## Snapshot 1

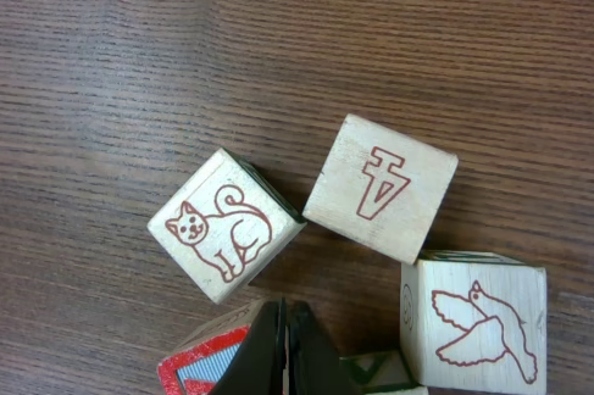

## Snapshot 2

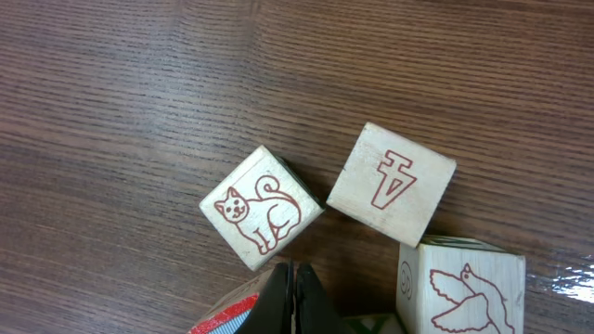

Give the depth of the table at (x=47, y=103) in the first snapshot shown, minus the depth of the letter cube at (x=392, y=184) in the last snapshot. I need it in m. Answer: 0.05m
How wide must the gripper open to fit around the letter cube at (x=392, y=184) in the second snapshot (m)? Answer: 0.03m
